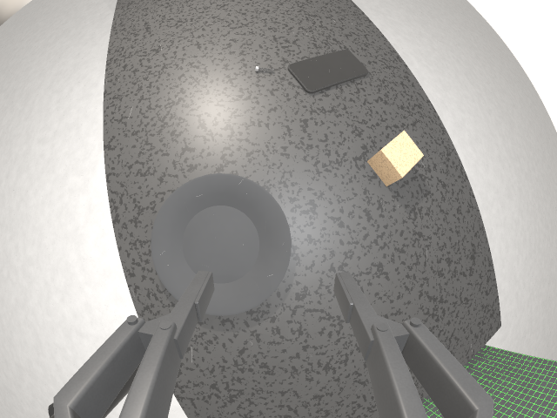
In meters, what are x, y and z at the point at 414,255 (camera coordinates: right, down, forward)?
(0.214, 0.073, 0.330)

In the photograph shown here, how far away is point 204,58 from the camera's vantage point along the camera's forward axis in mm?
358

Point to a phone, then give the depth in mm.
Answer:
(327, 70), 371 mm

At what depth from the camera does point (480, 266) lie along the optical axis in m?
0.344

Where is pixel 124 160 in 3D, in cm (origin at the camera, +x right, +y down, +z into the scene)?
(-23.2, -7.3, 30.6)

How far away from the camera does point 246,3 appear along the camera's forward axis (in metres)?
0.406

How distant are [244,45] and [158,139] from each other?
0.239 metres

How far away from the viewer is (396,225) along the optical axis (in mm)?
336

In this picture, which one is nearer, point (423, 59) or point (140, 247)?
point (140, 247)

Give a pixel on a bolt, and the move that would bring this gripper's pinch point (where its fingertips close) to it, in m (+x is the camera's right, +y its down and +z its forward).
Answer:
[264, 69], offset (-0.022, -0.275, 0.234)

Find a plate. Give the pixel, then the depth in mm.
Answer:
(222, 241), 298 mm

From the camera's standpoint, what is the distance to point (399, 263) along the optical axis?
0.324m

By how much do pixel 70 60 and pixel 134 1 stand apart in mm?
1351

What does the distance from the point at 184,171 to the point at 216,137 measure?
0.069 metres

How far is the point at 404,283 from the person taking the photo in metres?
0.319

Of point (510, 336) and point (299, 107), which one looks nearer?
point (299, 107)

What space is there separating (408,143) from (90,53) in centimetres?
191.3

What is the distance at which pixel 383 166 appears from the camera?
32.4 centimetres

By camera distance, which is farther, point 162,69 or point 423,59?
point 423,59

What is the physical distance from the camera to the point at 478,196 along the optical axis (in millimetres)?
1140

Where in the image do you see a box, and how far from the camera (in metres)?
[395, 158], 0.306 metres
